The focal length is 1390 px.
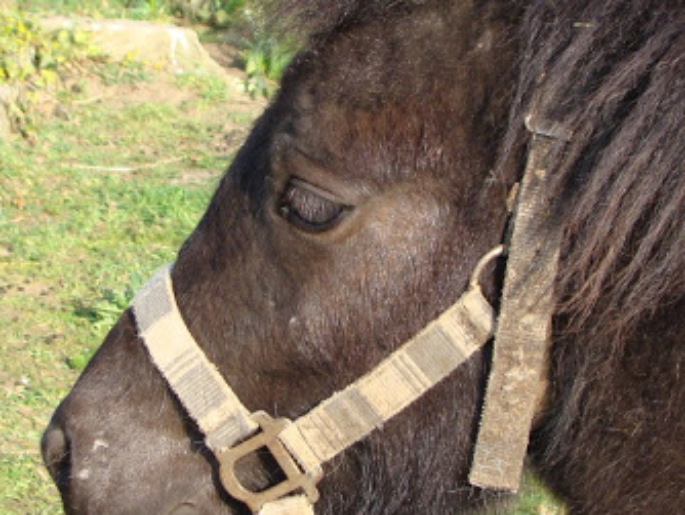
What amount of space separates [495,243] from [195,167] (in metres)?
4.60

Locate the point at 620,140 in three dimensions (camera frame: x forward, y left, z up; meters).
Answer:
(1.71, -0.34, 0.14)

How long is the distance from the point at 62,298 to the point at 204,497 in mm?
3241

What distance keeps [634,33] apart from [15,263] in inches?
159

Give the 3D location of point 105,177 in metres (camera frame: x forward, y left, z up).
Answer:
(6.20, 1.06, 0.36)

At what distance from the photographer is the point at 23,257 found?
217 inches

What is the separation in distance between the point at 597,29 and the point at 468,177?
0.25 m

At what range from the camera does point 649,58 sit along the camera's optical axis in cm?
174

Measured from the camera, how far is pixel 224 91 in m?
7.14

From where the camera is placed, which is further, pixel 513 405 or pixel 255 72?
pixel 255 72

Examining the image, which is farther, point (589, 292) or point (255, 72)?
point (255, 72)

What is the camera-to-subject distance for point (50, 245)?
556 cm

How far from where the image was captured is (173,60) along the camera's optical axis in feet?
23.9

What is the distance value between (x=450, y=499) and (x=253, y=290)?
42cm

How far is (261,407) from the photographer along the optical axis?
6.55 feet

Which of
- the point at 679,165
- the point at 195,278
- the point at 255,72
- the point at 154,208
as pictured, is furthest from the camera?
the point at 255,72

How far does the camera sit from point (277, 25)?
205cm

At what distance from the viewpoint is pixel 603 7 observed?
1.78m

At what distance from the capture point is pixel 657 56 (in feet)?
5.74

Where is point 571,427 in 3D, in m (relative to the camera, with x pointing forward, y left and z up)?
(1.87, -0.31, -0.23)

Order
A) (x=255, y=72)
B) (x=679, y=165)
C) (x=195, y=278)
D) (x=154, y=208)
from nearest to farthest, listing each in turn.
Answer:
(x=679, y=165), (x=195, y=278), (x=154, y=208), (x=255, y=72)

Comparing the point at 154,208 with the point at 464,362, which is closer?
the point at 464,362

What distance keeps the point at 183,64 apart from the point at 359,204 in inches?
219
